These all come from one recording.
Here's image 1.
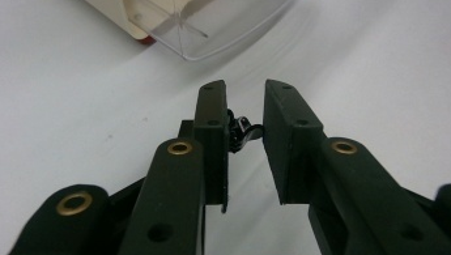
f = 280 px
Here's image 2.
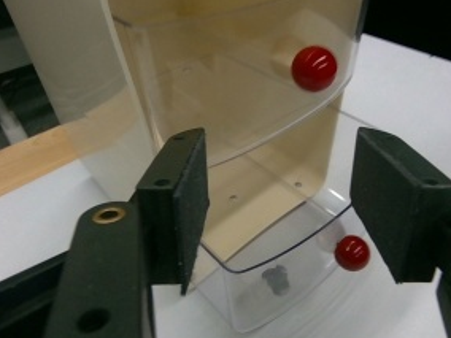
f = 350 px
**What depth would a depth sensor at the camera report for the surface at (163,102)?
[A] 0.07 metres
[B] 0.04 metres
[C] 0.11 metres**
C

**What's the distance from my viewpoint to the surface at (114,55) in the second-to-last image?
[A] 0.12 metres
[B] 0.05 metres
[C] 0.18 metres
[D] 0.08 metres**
C

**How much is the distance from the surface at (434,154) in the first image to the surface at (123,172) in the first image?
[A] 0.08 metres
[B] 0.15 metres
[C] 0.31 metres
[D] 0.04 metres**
B

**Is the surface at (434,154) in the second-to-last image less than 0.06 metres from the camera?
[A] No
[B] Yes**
A

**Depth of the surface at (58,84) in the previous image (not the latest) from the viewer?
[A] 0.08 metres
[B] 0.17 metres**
B

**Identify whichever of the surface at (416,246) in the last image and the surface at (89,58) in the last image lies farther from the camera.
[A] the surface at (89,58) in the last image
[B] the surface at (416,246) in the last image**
A

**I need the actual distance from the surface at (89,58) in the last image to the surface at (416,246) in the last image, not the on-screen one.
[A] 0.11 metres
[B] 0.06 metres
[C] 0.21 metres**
A

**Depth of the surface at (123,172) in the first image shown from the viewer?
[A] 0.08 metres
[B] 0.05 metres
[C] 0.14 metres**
C

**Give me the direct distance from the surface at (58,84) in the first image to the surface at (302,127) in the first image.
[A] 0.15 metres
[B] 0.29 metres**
A

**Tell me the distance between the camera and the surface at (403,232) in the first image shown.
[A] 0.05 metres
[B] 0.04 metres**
A

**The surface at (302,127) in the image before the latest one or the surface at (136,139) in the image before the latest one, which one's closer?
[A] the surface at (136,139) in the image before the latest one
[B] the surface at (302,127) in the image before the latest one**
B

